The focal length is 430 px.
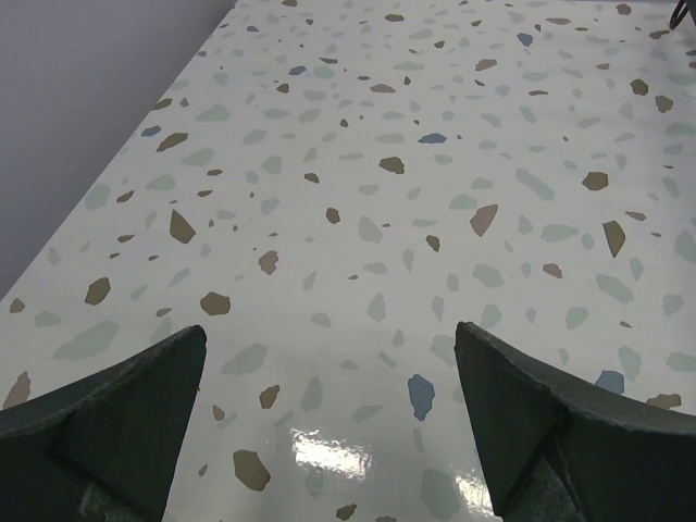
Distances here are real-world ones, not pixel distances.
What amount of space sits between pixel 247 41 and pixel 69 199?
21.6 cm

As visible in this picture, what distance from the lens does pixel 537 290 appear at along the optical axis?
0.228m

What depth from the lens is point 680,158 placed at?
10.77 inches

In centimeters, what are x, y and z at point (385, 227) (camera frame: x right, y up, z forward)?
(1.9, 2.2, 26.1)

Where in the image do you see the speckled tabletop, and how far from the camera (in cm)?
[413,196], 27.4 cm

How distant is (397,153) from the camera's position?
11.70 inches

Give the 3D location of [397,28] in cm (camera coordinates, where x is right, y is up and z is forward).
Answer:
(4.0, 21.9, 39.2)

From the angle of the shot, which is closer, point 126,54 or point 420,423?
point 420,423

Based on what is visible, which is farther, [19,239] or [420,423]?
[19,239]

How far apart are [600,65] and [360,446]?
1.122ft

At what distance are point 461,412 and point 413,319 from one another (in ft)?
0.172

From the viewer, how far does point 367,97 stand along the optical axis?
1.103ft

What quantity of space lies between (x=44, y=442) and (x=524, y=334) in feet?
0.657

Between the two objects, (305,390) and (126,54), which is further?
(126,54)

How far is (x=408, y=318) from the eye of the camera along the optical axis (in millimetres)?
225

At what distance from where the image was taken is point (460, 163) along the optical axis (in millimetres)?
287

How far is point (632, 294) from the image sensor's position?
22.2cm

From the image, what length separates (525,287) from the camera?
23.0 cm
